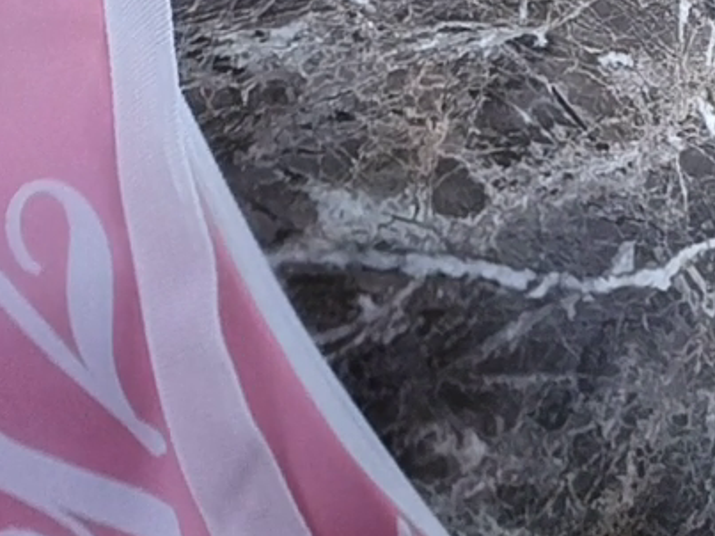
Give me the depth of the spot at pixel (139,485). Use m.
0.11
Kindly provide the distance between the spot at pixel (426,251) and the spot at pixel (618,407). Use m.
0.08
I need to know: is the spot at pixel (70,244) nearer the camera than the spot at pixel (618,407) is?
yes
please estimate depth for the spot at pixel (426,251)
Use m.
0.15
depth of the spot at pixel (378,226)
Use m.
0.15
At what distance from the camera does the spot at pixel (371,109) appear, in m?
0.15
So how far away from us is the spot at pixel (240,22) in this picture, in m?
0.15
